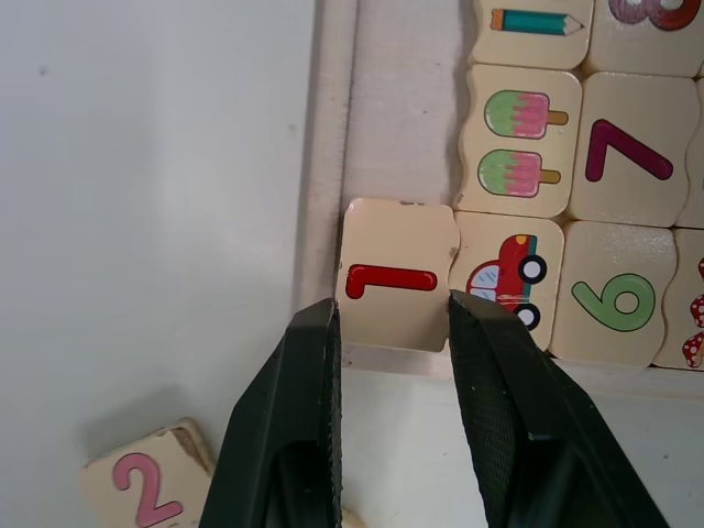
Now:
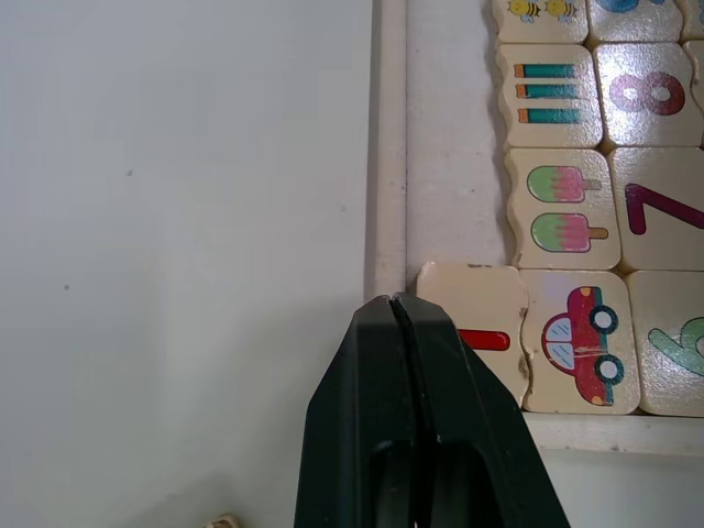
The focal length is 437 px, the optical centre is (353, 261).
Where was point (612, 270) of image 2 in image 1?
[554, 218]
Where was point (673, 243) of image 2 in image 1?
[626, 194]
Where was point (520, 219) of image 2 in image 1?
[469, 155]
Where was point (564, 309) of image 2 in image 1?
[496, 256]
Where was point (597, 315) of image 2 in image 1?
[527, 264]
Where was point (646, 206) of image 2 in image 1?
[610, 148]
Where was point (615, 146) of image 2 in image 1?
[596, 70]
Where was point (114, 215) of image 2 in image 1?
[21, 114]
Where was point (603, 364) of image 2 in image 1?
[521, 312]
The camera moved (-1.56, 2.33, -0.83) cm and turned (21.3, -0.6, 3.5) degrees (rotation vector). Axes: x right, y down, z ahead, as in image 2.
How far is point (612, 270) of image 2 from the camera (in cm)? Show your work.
Match in image 1: (554, 218)
Lens distortion: small
Corrected for the turn = (554, 218) rotated by (-21.3, 0.6, -3.5) degrees = (567, 371)
Disparity in y = 371 − 270 = 101 px
Pixels from centre = 371 − 261 = 110 px
Depth = (focal length × move down − pixels from centre × move ahead) / disparity = (437 × 2.33 − 110 × (-0.83)) / 101 = (1018.21 − (-91.3)) / 101 = 1109.51 / 101 = 11.0 cm
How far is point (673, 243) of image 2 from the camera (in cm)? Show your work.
Match in image 1: (626, 194)
Lens distortion: small
Corrected for the turn = (626, 194) rotated by (-21.3, 0.6, -3.5) degrees = (634, 341)
Disparity in y = 341 − 243 = 98 px
Pixels from centre = 341 − 261 = 80 px
Depth = (focal length × move down − pixels from centre × move ahead) / disparity = (437 × 2.33 − 80 × (-0.83)) / 98 = (1018.21 − (-66.4)) / 98 = 1084.61 / 98 = 11.1 cm
